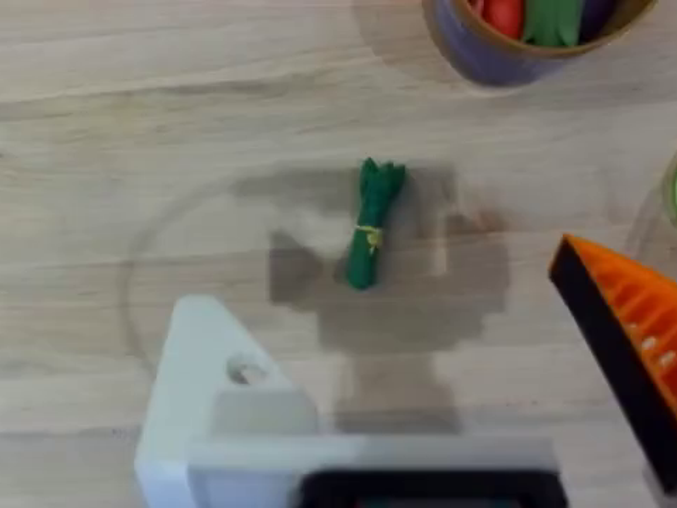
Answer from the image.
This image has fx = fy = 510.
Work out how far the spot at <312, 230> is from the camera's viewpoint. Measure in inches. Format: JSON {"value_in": 17}
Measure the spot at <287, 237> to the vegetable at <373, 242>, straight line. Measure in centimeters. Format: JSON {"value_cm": 7}
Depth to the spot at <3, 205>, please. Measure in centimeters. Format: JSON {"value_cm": 43}
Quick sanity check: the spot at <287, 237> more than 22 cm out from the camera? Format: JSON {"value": true}
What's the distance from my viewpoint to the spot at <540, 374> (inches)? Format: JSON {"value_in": 17}
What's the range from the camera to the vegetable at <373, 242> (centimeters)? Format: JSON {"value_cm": 41}
